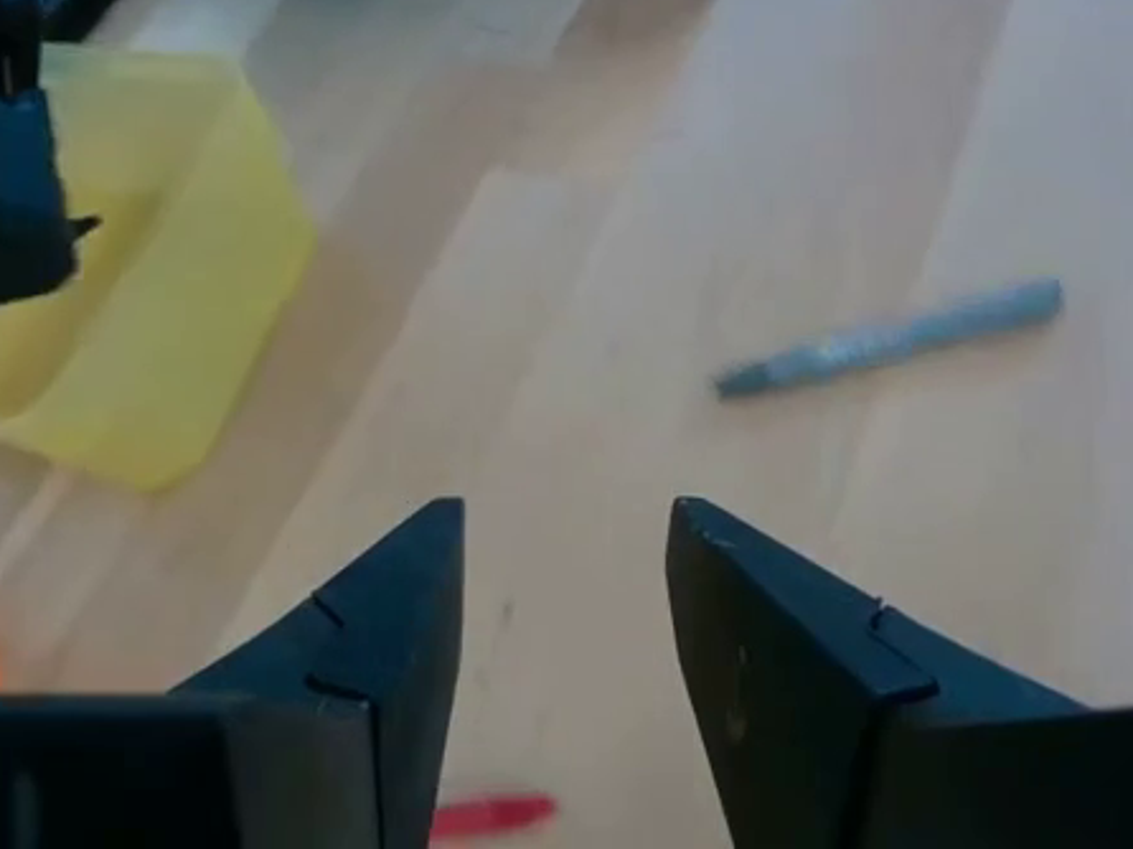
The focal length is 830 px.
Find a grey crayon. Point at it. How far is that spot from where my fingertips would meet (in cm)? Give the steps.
Where the fingertips would meet: pixel (574, 544), depth ~ 11.0 cm
Grey crayon: pixel (887, 339), depth ~ 21.9 cm
Ahead = object depth - fingertip depth = 21.9 - 11.0 = 10.9 cm
Right of the fingertips ~ 9.4 cm
Down from the fingertips ~ -3.6 cm
Distance = sqrt(ahead**2 + right**2 + down**2) = sqrt(10.9**2 + 9.4**2 + (-3.6)**2) = 14.8 cm
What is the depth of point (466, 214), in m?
0.282
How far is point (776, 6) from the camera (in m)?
0.288
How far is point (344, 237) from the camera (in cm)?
29.3
